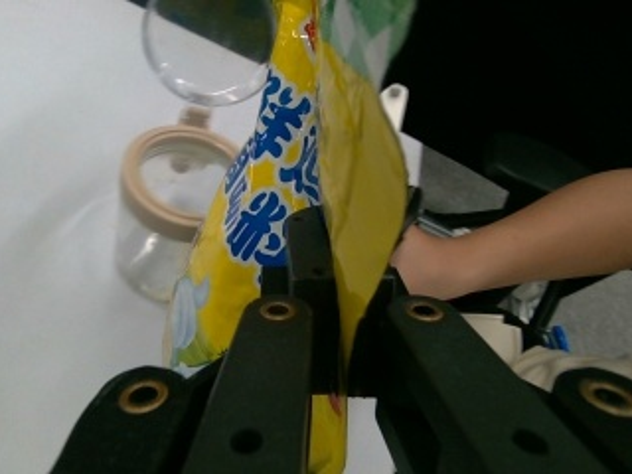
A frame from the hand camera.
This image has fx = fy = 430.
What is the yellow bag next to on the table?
The yellow bag is next to a clear jar with a beige rim.
Are the camera and pixel (74, 44) less than 500 millimetres apart? True or false?
true
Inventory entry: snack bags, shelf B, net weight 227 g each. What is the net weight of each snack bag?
Each snack bag has a net weight of 227 g.
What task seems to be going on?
The gripper seems to be holding a snack bag near an open jar, perhaps to pour its contents in.
How far back from the lens is the spot at (208, 50)? Roughly is fine.
251 millimetres
Is the separation between pixel (457, 285) and the camera under 200 millimetres? True or false?
false
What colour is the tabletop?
White
Check the photo: how much farther is pixel (117, 78) than pixel (79, 394)? Roughly is fine.
155 millimetres
